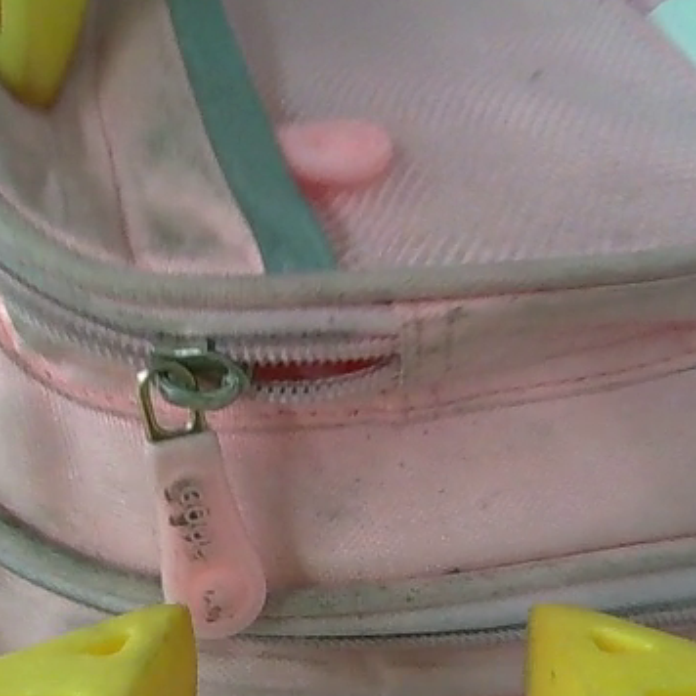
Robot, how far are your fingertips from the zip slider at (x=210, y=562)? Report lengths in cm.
3.0 centimeters
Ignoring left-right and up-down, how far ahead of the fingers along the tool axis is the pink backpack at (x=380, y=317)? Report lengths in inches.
1.2 inches
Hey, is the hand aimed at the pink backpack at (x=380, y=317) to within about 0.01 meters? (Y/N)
N
